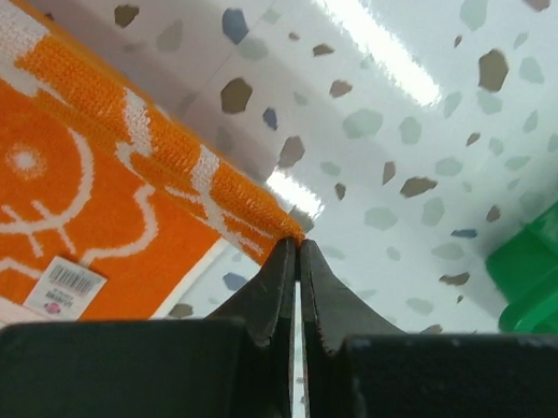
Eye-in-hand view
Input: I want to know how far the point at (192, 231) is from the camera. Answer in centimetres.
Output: 23.7 cm.
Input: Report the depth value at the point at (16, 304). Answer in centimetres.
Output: 25.6 cm.
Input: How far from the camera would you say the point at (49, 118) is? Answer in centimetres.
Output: 20.4 cm.
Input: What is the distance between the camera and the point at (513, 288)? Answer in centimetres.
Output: 22.3 cm.
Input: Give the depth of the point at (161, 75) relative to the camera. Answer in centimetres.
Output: 20.4 cm.
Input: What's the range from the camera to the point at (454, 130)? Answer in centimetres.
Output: 21.9 cm.
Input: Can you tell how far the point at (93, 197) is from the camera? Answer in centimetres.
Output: 22.2 cm.
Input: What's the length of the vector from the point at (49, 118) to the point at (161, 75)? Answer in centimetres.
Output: 5.6 cm.
